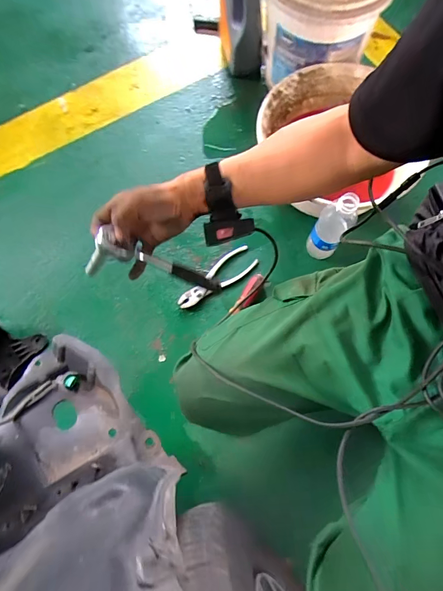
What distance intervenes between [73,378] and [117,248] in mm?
236

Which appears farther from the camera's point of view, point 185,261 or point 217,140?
point 217,140

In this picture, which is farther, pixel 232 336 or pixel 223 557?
pixel 232 336

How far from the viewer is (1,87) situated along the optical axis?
1041 millimetres

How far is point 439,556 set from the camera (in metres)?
0.35

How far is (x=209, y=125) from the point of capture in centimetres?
89.3

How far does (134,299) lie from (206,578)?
0.56 m

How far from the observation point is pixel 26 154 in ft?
2.95

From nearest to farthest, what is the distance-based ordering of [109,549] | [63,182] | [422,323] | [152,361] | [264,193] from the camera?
[109,549], [422,323], [264,193], [152,361], [63,182]

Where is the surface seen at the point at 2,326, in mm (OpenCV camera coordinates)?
(-458, 65, 755)

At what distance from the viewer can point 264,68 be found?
35.28 inches

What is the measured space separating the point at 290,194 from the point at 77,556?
0.42 m

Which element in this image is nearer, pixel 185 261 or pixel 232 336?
pixel 232 336

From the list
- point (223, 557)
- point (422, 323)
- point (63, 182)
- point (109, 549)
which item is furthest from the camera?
point (63, 182)

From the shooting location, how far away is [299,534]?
0.64 meters

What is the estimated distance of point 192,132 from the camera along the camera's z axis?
34.85 inches

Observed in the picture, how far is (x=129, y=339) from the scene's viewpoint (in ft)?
2.45

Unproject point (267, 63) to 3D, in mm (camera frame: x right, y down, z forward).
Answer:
(112, -562, 874)

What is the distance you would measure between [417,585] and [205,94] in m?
1.02

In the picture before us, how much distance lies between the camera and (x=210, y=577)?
0.29 m

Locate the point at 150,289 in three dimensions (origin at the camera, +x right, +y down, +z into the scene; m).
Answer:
(-0.153, -0.011, 0.772)

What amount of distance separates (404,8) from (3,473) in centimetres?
137.5

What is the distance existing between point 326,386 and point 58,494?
1.279 ft
